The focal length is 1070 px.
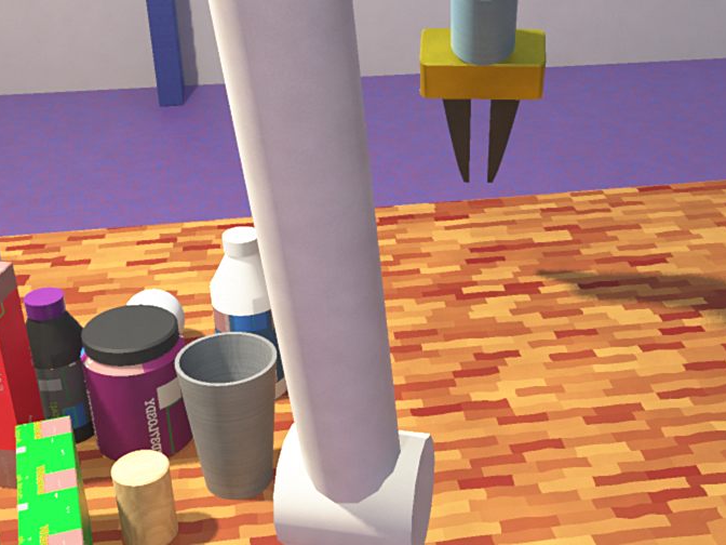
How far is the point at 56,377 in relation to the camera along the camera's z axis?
843 millimetres

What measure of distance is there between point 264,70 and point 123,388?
1.503 ft

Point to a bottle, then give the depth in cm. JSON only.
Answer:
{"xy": [58, 359], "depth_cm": 83.7}

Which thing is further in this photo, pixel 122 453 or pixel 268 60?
pixel 122 453

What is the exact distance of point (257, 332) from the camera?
0.885 metres

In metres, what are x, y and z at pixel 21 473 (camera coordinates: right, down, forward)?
(-0.221, 0.130, 0.697)

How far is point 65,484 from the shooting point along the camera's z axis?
68.4 centimetres

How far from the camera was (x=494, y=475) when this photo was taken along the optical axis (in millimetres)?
818

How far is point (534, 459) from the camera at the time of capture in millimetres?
834

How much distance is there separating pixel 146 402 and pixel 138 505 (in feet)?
0.323

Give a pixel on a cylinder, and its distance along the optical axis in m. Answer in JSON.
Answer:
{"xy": [145, 499], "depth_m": 0.737}

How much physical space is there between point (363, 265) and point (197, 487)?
0.401 metres

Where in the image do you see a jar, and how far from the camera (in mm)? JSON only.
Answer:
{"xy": [135, 381], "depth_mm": 804}

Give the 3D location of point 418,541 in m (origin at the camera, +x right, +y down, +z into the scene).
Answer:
(0.031, 0.151, 0.599)

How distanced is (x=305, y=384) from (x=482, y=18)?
42.3 centimetres

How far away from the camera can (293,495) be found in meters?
0.584

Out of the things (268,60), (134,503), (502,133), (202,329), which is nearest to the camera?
(268,60)

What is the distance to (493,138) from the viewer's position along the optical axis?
38.37 inches

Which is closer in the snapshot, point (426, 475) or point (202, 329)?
point (426, 475)

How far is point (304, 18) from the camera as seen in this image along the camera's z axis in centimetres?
39.0
